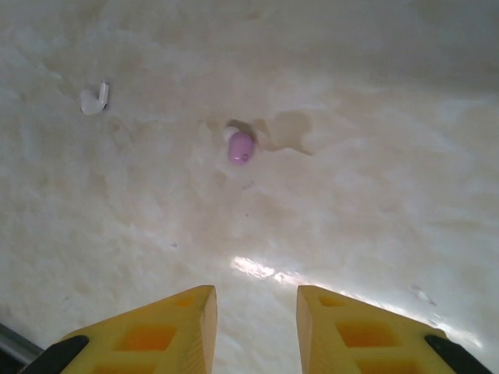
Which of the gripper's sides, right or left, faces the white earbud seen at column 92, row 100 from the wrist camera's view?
left
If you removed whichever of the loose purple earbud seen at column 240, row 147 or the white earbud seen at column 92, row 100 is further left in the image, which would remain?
the loose purple earbud
